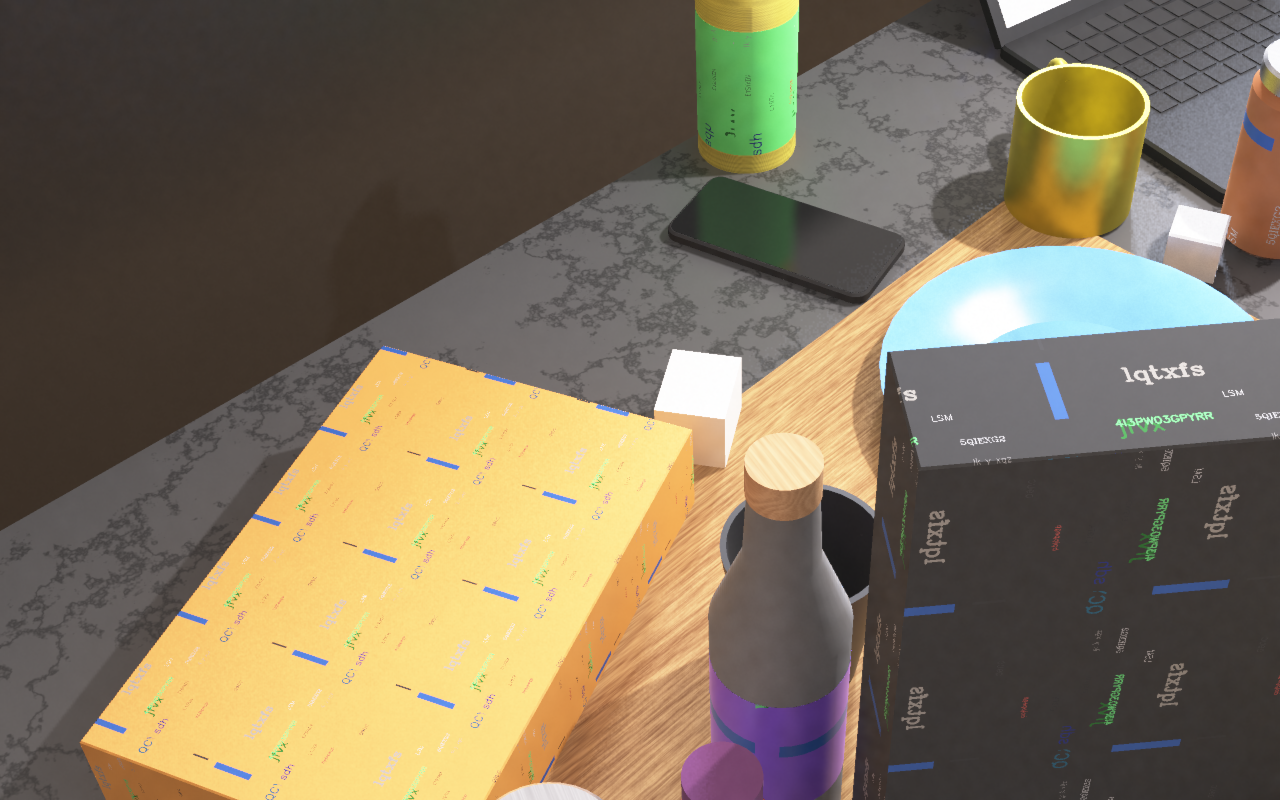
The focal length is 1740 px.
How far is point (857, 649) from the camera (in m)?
0.837
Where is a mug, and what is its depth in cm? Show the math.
Position in the image: (1072, 167)
Edges: (1057, 236), (1090, 65)
Size in the image = √((1090 − 1057)² + (236 − 65)²) = 174 px
Physical size ≈ 11.1 cm
Distance from the camera = focal length × physical size ÷ size in the image = 1740 × 11.1 ÷ 174 = 111.0 cm
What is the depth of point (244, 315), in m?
1.213
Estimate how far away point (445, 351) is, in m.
1.054
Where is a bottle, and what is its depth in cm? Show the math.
Position in the image: (783, 630)
Edges: (708, 616), (852, 616)
Size in the image = 852 − 708 = 144 px
Physical size ≈ 5.9 cm
Distance from the camera = focal length × physical size ÷ size in the image = 1740 × 5.9 ÷ 144 = 71.3 cm
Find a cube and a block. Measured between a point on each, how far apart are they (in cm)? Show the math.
Cube: pixel (1196, 242), depth ≈ 104.7 cm
Block: pixel (702, 402), depth ≈ 95.4 cm
Offset across the image ≈ 31.5 cm
Depth offset = 104.7 − 95.4 = 9.3 cm
Total distance = √(offset across the image² + depth offset²) = √(31.5² + 9.3²) = 32.8 cm
